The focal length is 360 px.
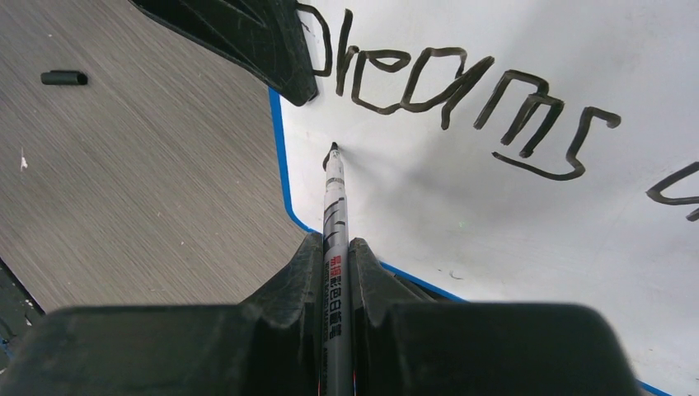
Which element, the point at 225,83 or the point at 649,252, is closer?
the point at 649,252

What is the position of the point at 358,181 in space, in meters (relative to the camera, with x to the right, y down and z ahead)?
(0.007, -0.011, 0.189)

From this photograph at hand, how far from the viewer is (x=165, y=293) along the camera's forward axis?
0.324m

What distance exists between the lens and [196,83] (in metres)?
0.302

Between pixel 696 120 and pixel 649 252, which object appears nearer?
pixel 696 120

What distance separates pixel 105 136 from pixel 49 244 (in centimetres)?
13.0

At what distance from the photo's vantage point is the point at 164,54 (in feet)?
1.008

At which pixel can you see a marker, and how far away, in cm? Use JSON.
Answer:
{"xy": [333, 202], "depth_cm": 14.7}

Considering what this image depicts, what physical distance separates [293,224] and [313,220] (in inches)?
1.83

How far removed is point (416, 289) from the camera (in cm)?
24.6

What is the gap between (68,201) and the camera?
0.345 metres

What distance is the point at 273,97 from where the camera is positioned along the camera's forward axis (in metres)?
0.168

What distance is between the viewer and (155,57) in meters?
0.310

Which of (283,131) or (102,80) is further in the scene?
(102,80)

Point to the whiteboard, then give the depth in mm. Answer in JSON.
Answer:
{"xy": [511, 239], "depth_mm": 173}

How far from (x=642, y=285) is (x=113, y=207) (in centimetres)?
39.3

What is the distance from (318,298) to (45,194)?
0.380m

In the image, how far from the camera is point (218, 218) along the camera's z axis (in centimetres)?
30.5

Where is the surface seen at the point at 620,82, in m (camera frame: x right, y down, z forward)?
(0.078, -0.034, 0.100)
